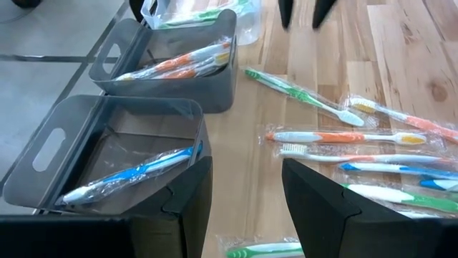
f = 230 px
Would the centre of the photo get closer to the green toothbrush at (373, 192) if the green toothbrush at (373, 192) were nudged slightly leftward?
yes
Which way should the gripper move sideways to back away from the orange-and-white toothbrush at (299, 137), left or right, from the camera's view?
left
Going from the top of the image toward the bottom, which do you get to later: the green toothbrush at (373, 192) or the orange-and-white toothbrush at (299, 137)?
the green toothbrush
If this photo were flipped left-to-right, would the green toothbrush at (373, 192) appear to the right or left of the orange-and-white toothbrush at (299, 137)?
left
